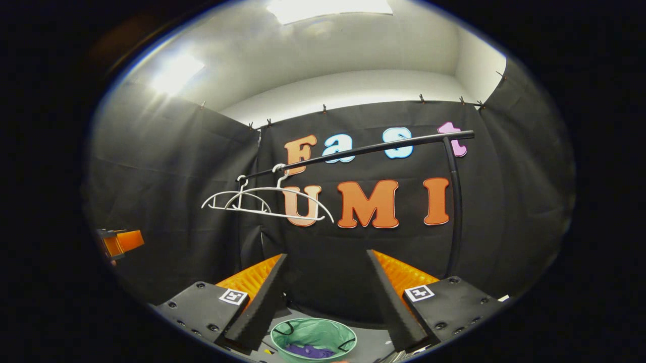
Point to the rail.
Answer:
[373,147]

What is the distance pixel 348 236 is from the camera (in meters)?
0.953

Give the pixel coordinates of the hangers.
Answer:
(272, 201)

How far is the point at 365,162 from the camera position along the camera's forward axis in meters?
1.015

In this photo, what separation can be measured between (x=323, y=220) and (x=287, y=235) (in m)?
0.337

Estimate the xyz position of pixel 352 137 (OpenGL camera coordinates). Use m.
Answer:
(0.199, 0.388, -1.113)

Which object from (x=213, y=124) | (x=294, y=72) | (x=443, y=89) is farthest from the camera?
(x=294, y=72)

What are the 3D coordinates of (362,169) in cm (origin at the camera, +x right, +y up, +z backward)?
(24.1, 11.7, -101.3)

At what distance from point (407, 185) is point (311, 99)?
2117mm

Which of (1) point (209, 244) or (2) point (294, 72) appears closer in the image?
(1) point (209, 244)

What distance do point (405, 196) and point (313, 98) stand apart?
2.164 metres

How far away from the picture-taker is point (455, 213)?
0.258m

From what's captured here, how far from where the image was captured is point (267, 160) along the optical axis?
55.56 inches

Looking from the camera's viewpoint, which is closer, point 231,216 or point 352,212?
point 352,212

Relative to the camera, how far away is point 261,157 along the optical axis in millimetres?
1463

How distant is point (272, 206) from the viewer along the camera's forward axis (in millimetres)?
1286

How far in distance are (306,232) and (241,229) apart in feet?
1.868

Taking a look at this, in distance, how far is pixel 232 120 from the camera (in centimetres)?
129.2

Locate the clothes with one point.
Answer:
(308, 350)

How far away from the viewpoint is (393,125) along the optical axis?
3.292 ft
